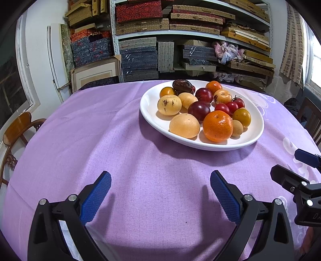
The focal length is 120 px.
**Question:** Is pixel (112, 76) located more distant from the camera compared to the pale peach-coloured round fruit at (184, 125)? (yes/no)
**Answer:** Yes

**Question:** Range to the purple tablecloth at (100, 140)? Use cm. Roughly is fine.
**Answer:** Around 18 cm

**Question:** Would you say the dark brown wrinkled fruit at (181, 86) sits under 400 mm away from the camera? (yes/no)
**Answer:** Yes

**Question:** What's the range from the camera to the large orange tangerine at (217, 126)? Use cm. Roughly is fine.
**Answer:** Around 16 cm

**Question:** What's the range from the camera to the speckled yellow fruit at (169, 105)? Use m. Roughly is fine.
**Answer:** Around 0.21 m

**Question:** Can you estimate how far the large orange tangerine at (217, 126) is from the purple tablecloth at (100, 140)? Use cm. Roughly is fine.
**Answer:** Around 18 cm

